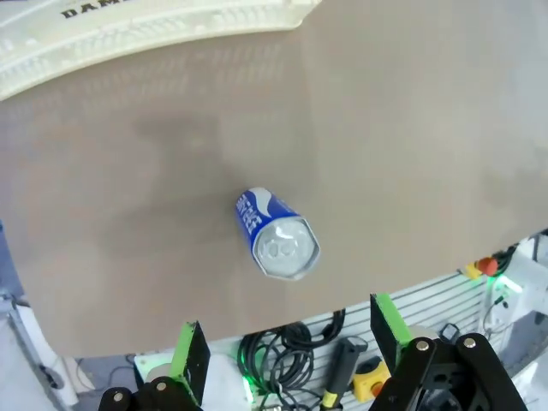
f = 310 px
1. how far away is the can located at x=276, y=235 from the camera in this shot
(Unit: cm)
roughly 22.5 cm
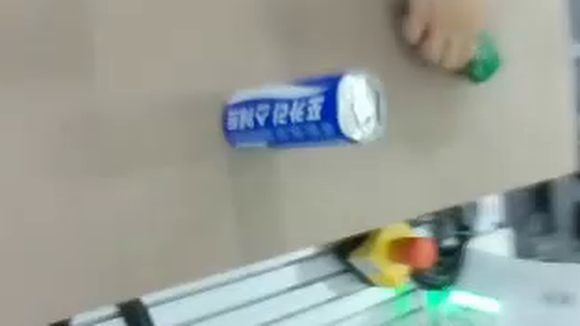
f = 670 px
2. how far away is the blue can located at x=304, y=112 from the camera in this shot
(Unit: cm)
roughly 46.7 cm
